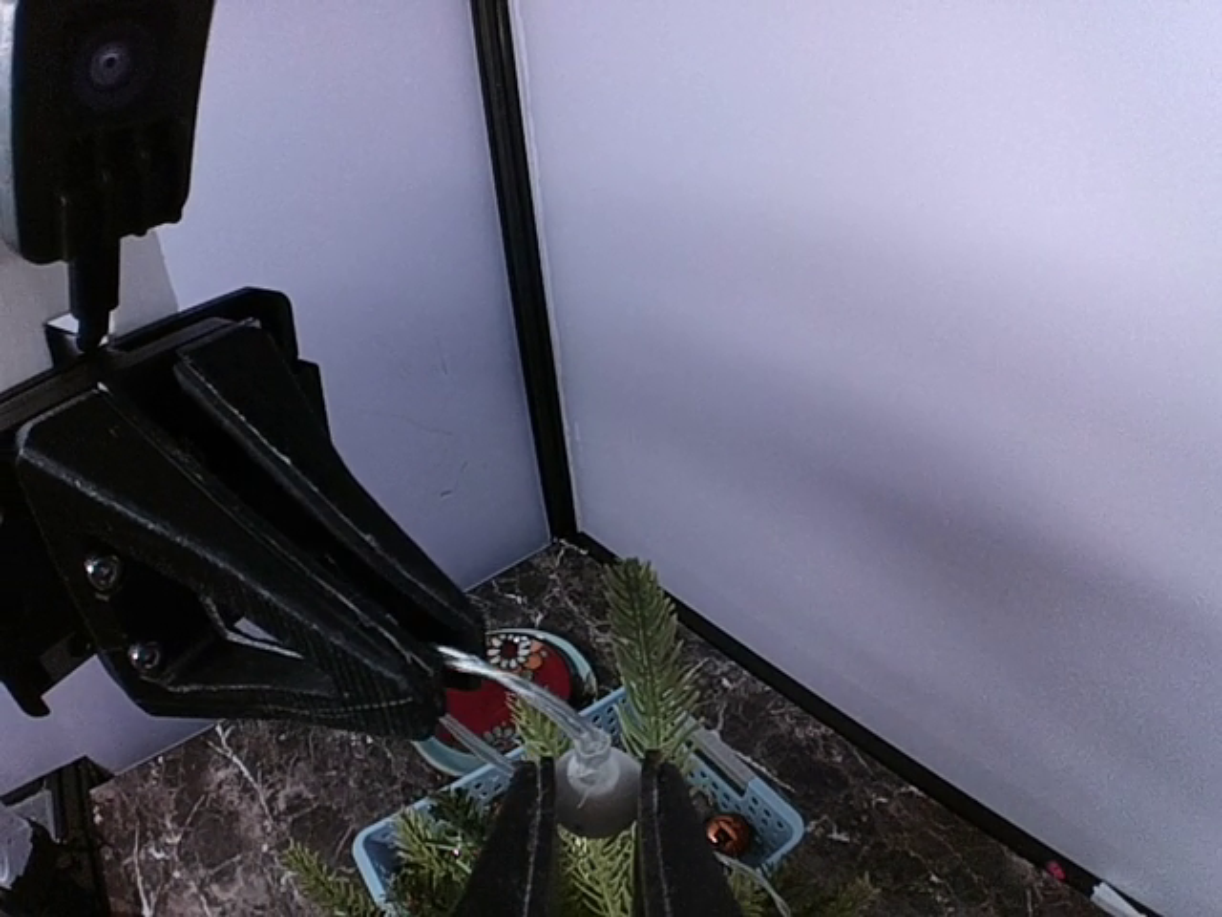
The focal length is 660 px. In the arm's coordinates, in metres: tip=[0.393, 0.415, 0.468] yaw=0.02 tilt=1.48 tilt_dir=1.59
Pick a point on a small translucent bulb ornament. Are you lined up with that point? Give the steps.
Small translucent bulb ornament: pixel (596, 793)
Going straight down, the gripper lands: below the image
Gap right in the image ≈ 0.001 m
Gap up in the image ≈ -0.008 m, ignoring height (the point only appears above the landing spot because of the viewpoint)
Image right, in the arm's axes = (cos(yaw), sin(yaw)) = (cos(0.02), sin(0.02)) = (1.000, 0.020)
Image up, in the arm's axes = (-sin(yaw), cos(yaw)) = (-0.020, 1.000)
Move = gap right × image right + gap up × image up = 0.001 × (1.000, 0.020) + (-0.008) × (-0.020, 1.000) = (0.001, -0.008) m
New position = tip + move = (0.393, 0.415) + (0.001, -0.008) = (0.394, 0.407) m
Distance to move = √(0.001² + (-0.008)²) = 0.008 m
Lined up (within 0.02 m)? 0.008 < 0.02, so yes
